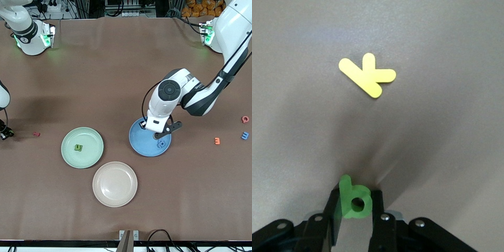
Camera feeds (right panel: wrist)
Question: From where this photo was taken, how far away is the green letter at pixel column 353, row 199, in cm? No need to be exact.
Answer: 16 cm.

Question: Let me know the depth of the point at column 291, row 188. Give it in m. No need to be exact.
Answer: 0.15 m.

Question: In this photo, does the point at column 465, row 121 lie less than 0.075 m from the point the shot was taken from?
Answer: Nope.

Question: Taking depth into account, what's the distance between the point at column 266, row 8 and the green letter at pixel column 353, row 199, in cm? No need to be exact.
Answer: 15 cm.

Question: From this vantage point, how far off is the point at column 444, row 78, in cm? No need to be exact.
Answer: 14 cm.

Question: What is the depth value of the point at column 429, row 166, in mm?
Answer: 151 mm.

